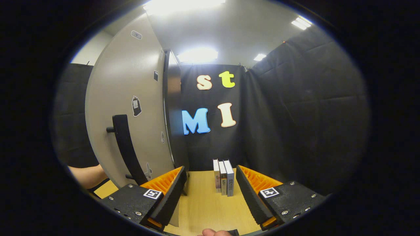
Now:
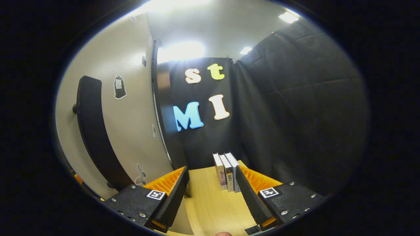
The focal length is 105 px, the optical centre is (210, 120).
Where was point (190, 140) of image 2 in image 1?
[195, 144]
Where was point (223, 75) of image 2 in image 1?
[233, 83]
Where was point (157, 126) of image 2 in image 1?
[165, 131]
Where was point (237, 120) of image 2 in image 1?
[242, 128]
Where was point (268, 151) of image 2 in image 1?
[268, 162]
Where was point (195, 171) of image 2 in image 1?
[195, 172]
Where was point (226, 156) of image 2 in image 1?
[224, 163]
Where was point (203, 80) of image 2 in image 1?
[213, 87]
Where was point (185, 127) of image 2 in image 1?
[192, 131]
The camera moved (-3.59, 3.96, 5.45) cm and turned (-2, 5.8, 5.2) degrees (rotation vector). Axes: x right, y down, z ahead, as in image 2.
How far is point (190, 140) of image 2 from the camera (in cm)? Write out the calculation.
Match in image 1: (195, 144)
Lens distortion: too large to triangulate
Depth ≈ 95.0 cm
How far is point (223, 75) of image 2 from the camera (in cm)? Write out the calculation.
Match in image 1: (233, 83)
Lens distortion: too large to triangulate
Depth ≈ 126.7 cm
